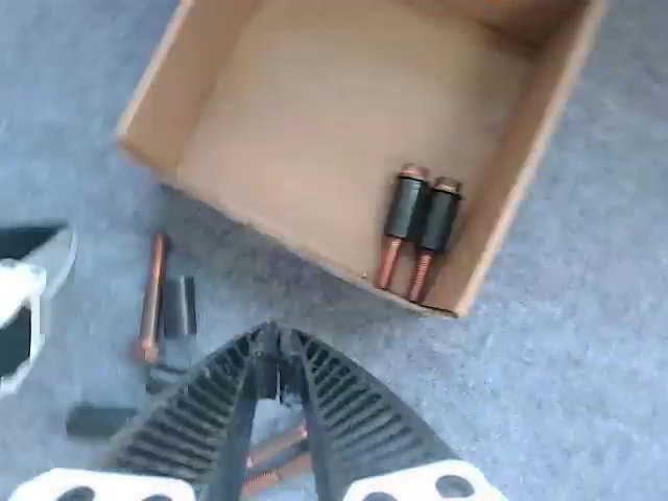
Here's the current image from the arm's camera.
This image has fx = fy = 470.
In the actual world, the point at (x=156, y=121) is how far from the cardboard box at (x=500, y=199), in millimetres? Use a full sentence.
The segment joining the point at (x=156, y=121) and the cardboard box at (x=500, y=199) has a length of 178 millimetres.
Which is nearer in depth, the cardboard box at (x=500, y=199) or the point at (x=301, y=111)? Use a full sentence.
From the camera's viewpoint, the closer of the cardboard box at (x=500, y=199) and the point at (x=301, y=111) is the cardboard box at (x=500, y=199).
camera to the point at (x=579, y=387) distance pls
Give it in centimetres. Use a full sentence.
From where the picture was taken, the point at (x=579, y=387) is about 27.4 centimetres away.
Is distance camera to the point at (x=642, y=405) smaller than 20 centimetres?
No
